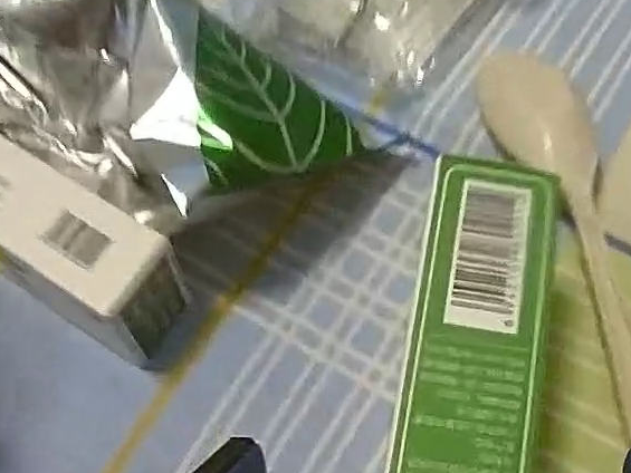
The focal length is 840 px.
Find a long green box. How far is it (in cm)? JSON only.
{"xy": [467, 412], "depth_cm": 16.9}
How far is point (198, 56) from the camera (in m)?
0.223
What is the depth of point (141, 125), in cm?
21.6
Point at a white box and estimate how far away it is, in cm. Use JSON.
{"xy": [41, 210], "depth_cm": 20.1}
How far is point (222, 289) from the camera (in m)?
0.236
